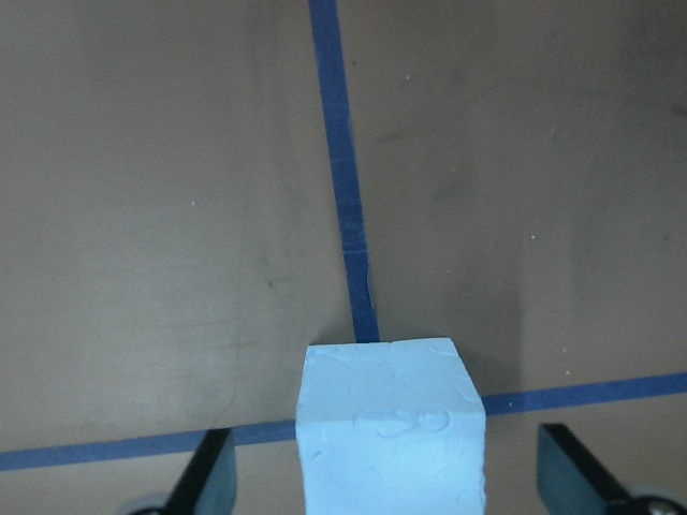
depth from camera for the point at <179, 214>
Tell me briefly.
About 19.5 cm from the camera.
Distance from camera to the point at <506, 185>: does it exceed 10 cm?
yep
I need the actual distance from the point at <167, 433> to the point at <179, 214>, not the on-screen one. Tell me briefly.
~10.0 cm
